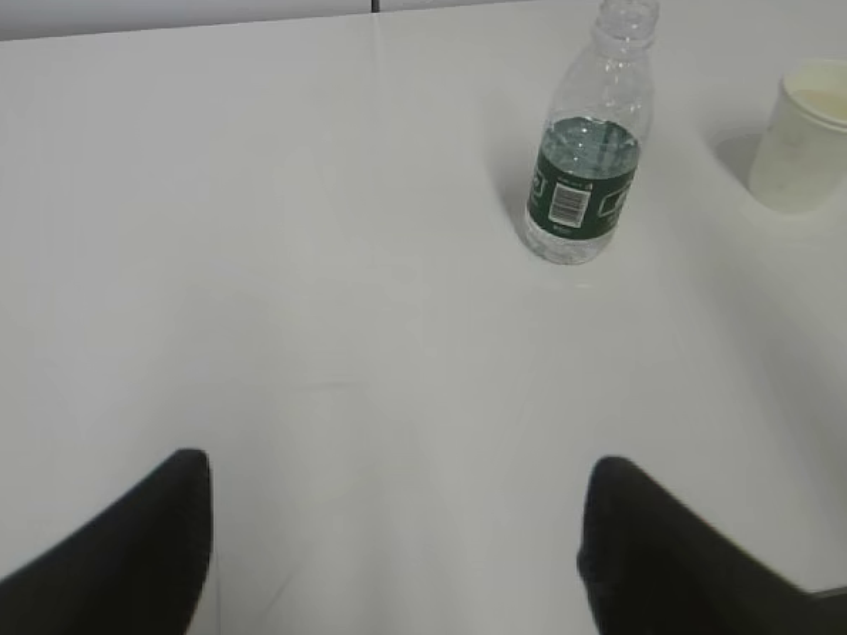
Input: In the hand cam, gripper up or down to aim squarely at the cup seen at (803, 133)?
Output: It's up.
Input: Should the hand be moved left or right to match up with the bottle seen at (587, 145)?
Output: Going by the photo, right.
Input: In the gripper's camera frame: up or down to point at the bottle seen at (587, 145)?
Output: The gripper should go up.
